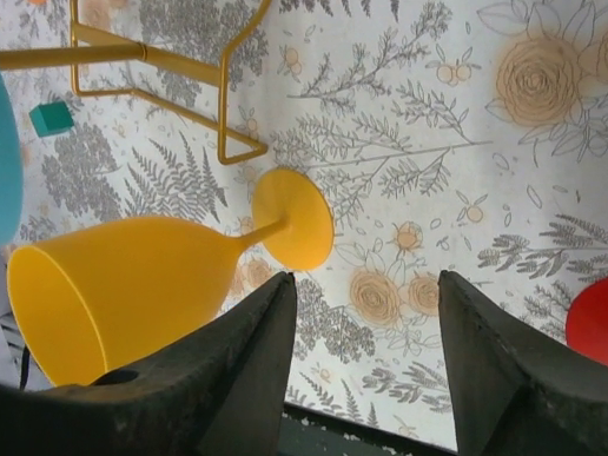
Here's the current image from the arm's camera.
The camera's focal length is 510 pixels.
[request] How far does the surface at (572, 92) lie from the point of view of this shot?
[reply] 220 millimeters.
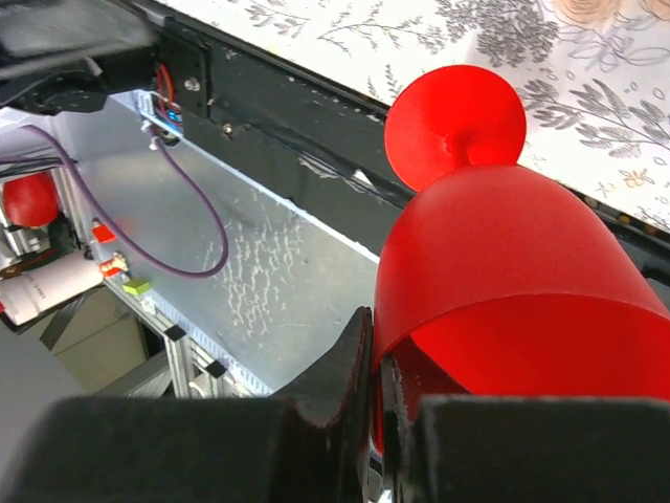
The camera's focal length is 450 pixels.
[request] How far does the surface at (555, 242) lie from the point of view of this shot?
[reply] 99 millimeters.
